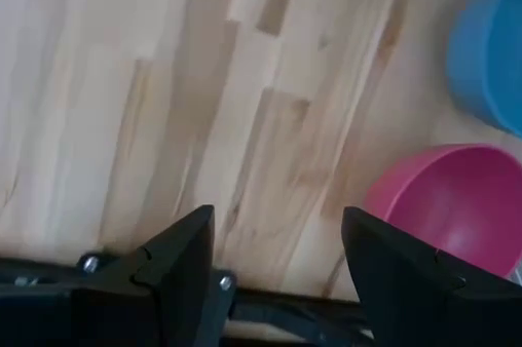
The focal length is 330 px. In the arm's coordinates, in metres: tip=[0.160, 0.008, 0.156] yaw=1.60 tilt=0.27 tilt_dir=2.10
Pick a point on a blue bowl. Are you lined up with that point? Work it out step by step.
Blue bowl: pixel (513, 60)
Spot straight below the gripper: (216, 143)
Offset right in the picture ≈ 0.286 m
Offset up in the picture ≈ 0.073 m
Picture right, in the arm's axes = (cos(yaw), sin(yaw)) = (cos(1.60), sin(1.60)) = (-0.029, 1.000)
Picture up, in the arm's axes = (-sin(yaw), cos(yaw)) = (-1.000, -0.029)
Move = offset right × picture right + offset up × picture up = 0.286 × (-0.029, 1.000) + 0.073 × (-1.000, -0.029) = (-0.081, 0.284) m
Target = tip + move = (0.160, 0.008) + (-0.081, 0.284) = (0.079, 0.292) m
Distance to move = √((-0.081)² + 0.284²) = 0.295 m
Lined up (within 0.02 m)? 0.295 ≥ 0.02, so no
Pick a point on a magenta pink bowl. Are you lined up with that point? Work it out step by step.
Magenta pink bowl: pixel (453, 196)
Spot straight below the gripper: (216, 143)
Offset right in the picture ≈ 0.223 m
Offset up in the picture ≈ -0.057 m
Picture right, in the arm's axes = (cos(yaw), sin(yaw)) = (cos(1.60), sin(1.60)) = (-0.029, 1.000)
Picture up, in the arm's axes = (-sin(yaw), cos(yaw)) = (-1.000, -0.029)
Move = offset right × picture right + offset up × picture up = 0.223 × (-0.029, 1.000) + (-0.057) × (-1.000, -0.029) = (0.051, 0.225) m
Target = tip + move = (0.160, 0.008) + (0.051, 0.225) = (0.211, 0.233) m
Distance to move = √(0.051² + 0.225²) = 0.231 m
Lined up (within 0.02 m)? 0.231 ≥ 0.02, so no
